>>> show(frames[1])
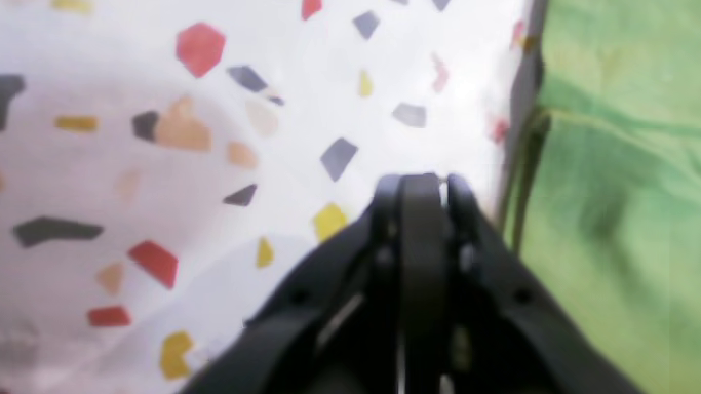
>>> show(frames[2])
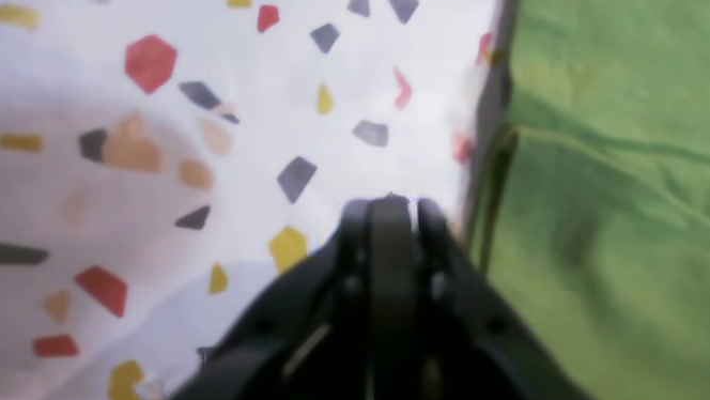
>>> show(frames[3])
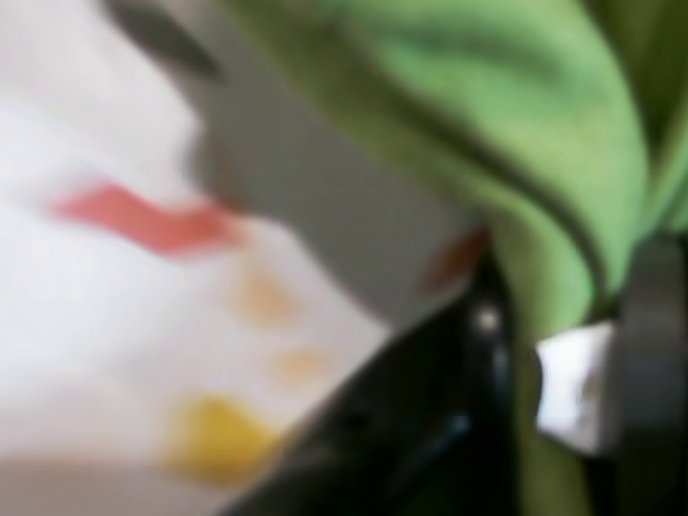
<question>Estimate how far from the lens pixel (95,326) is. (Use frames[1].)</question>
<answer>The range from the camera to pixel (95,326) is 15.5 cm.</answer>
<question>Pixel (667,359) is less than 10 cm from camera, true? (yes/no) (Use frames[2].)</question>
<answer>no</answer>
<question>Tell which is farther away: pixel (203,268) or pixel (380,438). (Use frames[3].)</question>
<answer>Between pixel (203,268) and pixel (380,438), the greater distance from the camera belongs to pixel (203,268).</answer>
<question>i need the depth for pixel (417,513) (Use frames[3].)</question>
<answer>Along the camera's viewing axis, pixel (417,513) is 8.2 cm out.</answer>
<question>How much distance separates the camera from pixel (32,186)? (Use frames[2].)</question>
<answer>Looking through the camera, pixel (32,186) is about 15.1 cm away.</answer>
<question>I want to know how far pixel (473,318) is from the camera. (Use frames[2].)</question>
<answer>From the lens, pixel (473,318) is about 8.7 cm away.</answer>
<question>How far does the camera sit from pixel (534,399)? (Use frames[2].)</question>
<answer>The camera is separated from pixel (534,399) by 7.0 cm.</answer>
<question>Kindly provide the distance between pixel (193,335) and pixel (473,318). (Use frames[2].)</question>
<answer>Pixel (193,335) and pixel (473,318) are 9.5 cm apart.</answer>
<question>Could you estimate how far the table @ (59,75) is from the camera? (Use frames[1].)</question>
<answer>In camera coordinates, the table @ (59,75) has a depth of 15.7 cm.</answer>
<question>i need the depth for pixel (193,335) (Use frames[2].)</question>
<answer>Judging by eye, pixel (193,335) is 15.7 cm from the camera.</answer>
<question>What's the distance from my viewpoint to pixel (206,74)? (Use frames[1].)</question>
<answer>From the lens, pixel (206,74) is about 16.2 cm away.</answer>
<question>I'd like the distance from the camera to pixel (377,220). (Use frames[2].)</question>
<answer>Seen from the camera, pixel (377,220) lies at a depth of 10.9 cm.</answer>
